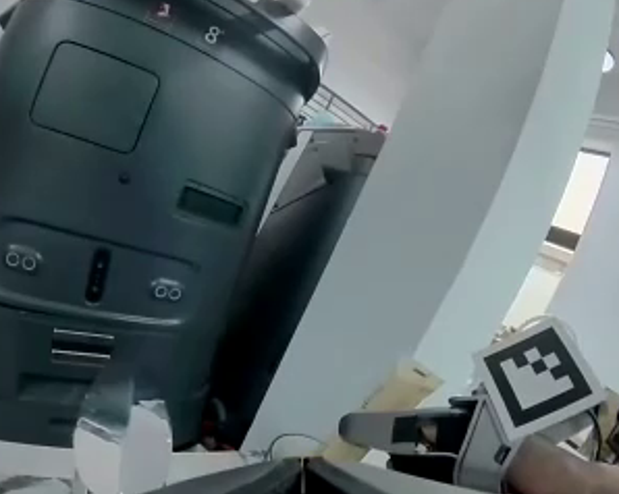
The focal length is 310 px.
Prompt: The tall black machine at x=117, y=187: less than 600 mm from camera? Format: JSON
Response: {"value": true}

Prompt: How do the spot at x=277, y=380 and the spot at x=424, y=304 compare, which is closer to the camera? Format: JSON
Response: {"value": "spot at x=424, y=304"}

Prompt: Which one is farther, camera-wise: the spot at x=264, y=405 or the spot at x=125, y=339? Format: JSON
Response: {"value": "spot at x=264, y=405"}

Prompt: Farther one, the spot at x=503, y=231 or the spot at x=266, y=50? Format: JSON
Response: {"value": "spot at x=266, y=50"}

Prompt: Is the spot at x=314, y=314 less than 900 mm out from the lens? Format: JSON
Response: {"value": true}

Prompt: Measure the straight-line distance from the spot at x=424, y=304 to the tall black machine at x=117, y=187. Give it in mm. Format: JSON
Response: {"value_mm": 451}

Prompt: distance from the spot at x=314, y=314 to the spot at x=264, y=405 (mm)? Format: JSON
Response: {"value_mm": 228}

